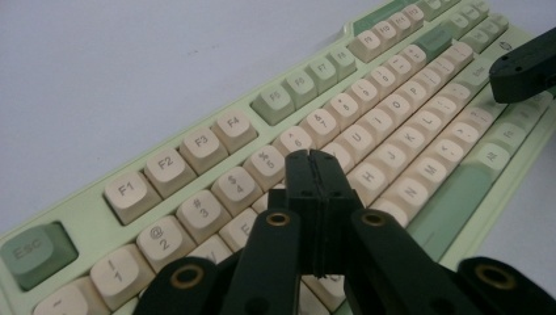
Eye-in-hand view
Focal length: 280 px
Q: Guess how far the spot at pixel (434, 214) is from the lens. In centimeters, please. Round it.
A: Roughly 13 cm.
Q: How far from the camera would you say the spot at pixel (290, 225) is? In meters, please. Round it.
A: 0.07 m, roughly.
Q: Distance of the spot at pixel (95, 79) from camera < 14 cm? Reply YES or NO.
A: NO.
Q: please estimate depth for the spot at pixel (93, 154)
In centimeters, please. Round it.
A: Around 17 cm.
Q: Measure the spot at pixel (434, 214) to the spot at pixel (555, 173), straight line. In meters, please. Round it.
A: That's roughly 0.12 m.
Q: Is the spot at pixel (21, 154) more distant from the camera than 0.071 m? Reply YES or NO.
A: YES.
